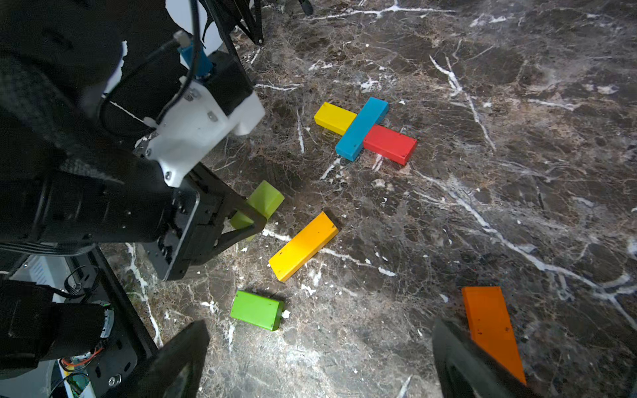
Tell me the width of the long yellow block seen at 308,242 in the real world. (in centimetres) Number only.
3.1
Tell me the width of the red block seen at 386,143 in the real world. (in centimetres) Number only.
3.3
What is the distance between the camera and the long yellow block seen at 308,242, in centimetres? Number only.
26.9
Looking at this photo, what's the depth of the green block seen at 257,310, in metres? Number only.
0.259
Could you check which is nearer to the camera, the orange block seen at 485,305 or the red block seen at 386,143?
orange block
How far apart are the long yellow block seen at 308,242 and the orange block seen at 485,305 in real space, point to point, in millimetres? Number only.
180
